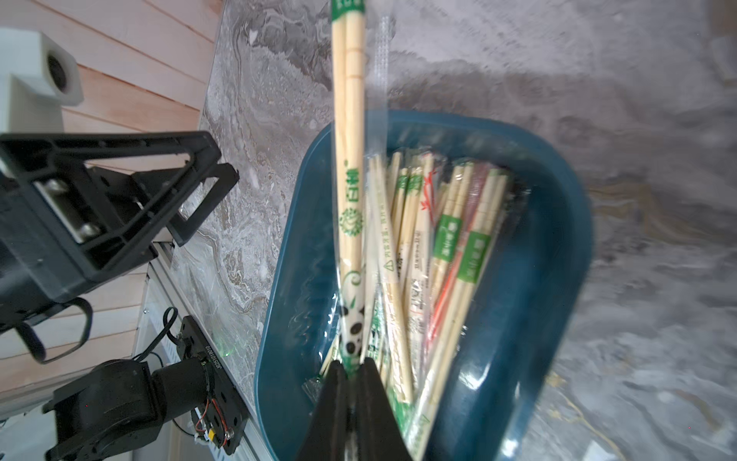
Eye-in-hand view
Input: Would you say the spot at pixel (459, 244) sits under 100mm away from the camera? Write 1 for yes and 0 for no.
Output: 0
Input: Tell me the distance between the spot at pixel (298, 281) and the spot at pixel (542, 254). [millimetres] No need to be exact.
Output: 167mm
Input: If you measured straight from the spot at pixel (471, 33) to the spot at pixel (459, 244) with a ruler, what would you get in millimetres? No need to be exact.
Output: 140mm
